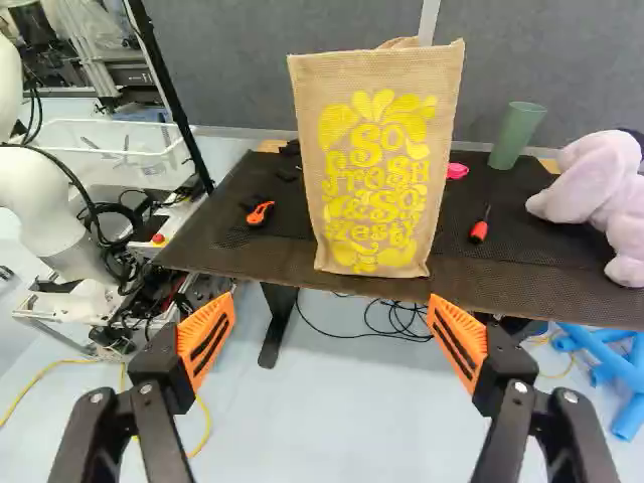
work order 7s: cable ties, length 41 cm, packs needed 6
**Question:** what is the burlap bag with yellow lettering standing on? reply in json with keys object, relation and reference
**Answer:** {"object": "burlap bag", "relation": "on", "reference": "table"}

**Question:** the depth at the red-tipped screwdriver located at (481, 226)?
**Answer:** 51.8 cm.

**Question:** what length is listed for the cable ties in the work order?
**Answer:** 41 cm

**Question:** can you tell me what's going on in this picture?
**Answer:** a gripper with two orange fingers is facing a dark-topped table that has a few items on it, with robot equipment off to the left and cables on the floor.

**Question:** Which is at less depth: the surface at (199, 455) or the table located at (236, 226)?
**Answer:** The table located at (236, 226).

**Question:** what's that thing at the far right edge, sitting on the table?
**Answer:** it's a pale pinkish-purple plush toy.

